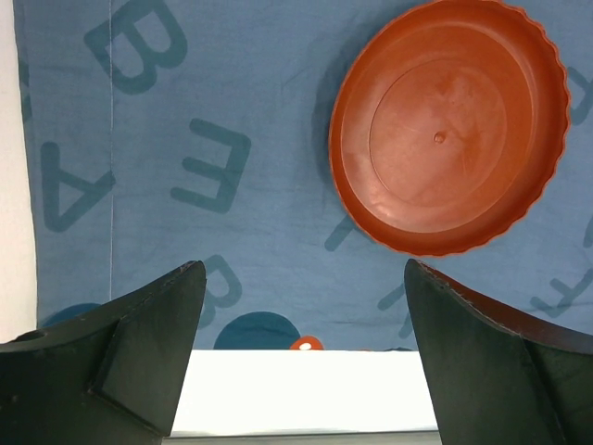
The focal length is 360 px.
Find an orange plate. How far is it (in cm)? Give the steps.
Pixel: (449, 120)
Edges: (331, 127), (567, 127)
Apparent size = 567 - 331 = 236 px
Physical size ≈ 17.2 cm
Distance from the camera = focal length × physical size / apparent size = 360 × 17.2 / 236 = 26.2 cm
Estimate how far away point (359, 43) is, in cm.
23.8
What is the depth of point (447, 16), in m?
0.232
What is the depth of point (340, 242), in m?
0.278
